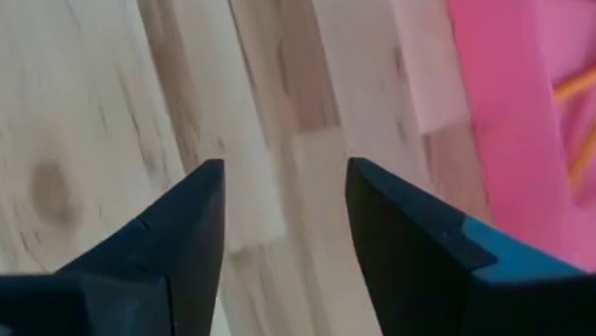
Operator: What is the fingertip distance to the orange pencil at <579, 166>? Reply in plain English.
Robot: Straight-line range from the fingertips to the orange pencil at <579, 166>: 10.3 inches.
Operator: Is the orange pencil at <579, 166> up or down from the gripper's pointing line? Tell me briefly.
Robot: Move down.
